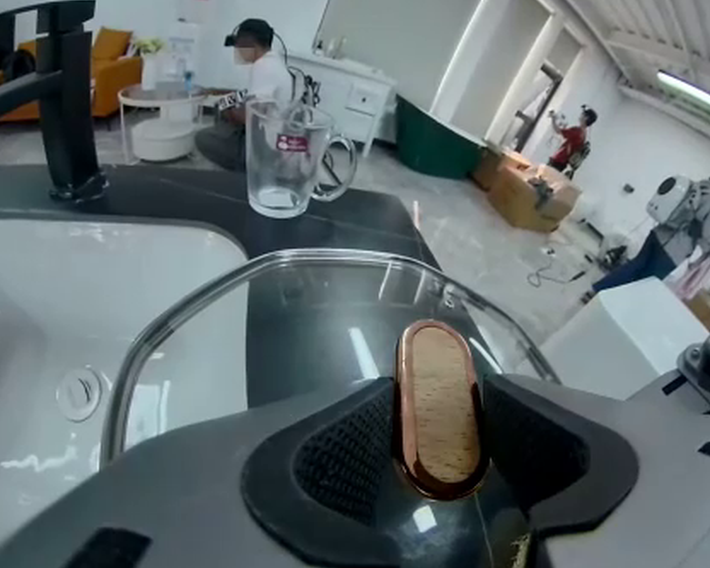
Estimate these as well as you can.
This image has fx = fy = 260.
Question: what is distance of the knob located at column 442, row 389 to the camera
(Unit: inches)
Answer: 3.7 in

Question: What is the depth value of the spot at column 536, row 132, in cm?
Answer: 279.0 cm

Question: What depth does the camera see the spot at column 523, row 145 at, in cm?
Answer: 296.5 cm

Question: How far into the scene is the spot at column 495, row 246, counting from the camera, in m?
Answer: 1.866 m

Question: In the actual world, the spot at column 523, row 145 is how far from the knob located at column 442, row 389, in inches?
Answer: 169.5 in

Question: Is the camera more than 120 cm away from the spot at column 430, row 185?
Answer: Yes

